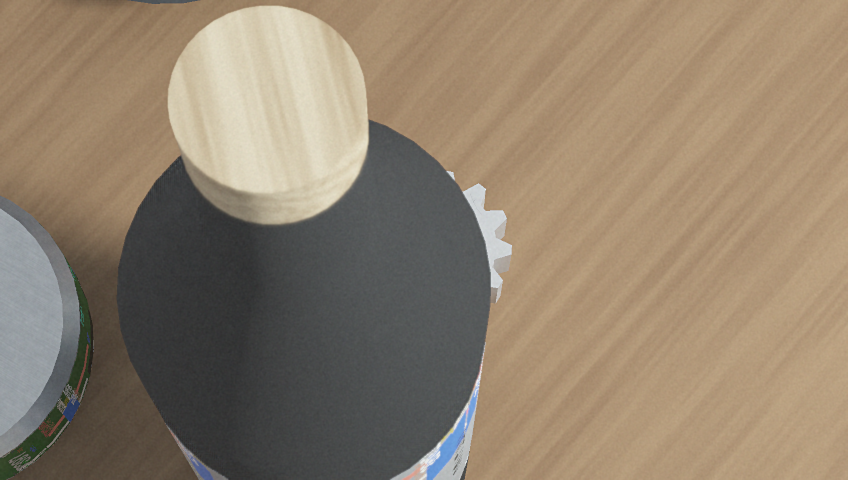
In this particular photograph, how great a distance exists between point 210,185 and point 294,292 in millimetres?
54

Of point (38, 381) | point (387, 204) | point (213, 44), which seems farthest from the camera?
point (38, 381)

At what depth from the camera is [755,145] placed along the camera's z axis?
64.1 centimetres

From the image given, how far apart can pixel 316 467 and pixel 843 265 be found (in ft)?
0.83

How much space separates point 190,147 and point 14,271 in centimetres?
28.1

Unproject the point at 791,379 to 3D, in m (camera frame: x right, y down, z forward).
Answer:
(0.106, 0.040, 0.623)

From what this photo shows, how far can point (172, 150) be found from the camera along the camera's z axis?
640mm

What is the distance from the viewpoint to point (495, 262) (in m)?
0.62

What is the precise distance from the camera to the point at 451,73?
2.123 ft

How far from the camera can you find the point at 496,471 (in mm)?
615

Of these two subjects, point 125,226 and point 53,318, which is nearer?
point 53,318

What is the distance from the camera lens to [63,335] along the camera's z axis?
1.934 ft

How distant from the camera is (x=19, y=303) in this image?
59.1cm

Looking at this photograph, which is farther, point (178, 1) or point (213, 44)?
point (178, 1)

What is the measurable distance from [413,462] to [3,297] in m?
0.18

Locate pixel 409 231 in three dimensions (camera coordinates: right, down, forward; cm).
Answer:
(-0.3, -0.2, 40.1)

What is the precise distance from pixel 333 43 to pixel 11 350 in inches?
11.16

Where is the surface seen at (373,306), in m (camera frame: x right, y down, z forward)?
(-0.009, 0.012, 0.395)

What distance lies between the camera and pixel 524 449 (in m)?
0.62

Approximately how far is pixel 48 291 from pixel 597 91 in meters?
0.17

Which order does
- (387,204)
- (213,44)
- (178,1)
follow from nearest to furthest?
(213,44), (387,204), (178,1)

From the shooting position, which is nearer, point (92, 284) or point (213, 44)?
point (213, 44)

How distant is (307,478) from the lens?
1.431ft
